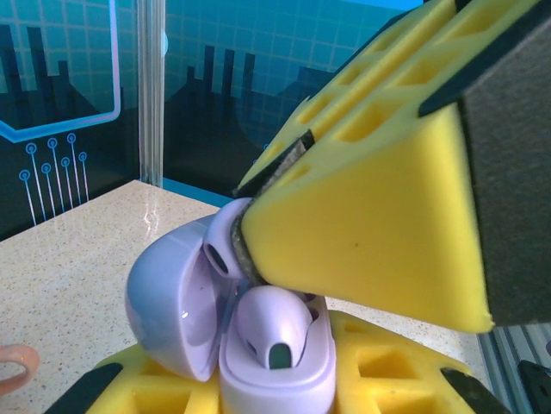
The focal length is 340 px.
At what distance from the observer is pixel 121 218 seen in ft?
1.995

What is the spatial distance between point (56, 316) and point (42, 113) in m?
0.319

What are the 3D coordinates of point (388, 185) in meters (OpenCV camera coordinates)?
(0.015, -0.003, 0.043)

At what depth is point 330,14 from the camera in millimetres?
557

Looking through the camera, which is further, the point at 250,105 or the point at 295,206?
the point at 250,105

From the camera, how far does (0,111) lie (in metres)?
0.462

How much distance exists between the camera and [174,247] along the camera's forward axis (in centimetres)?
6.2

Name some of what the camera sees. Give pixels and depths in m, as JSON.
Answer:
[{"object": "lilac earbud", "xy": [222, 250], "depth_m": 0.061}, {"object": "lilac charging case", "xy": [275, 379], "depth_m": 0.052}]

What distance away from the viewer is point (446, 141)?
3.8 cm

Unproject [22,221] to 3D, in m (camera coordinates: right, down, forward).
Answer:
(-0.409, 0.024, 0.537)

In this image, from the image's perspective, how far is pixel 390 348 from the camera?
0.219 ft

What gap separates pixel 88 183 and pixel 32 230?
5.48 inches

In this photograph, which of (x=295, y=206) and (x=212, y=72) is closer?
(x=295, y=206)

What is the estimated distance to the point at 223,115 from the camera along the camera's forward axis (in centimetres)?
69.3

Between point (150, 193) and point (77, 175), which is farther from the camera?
point (150, 193)

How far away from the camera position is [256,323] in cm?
5.7

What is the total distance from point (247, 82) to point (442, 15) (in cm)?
62.2

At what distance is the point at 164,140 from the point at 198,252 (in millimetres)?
760
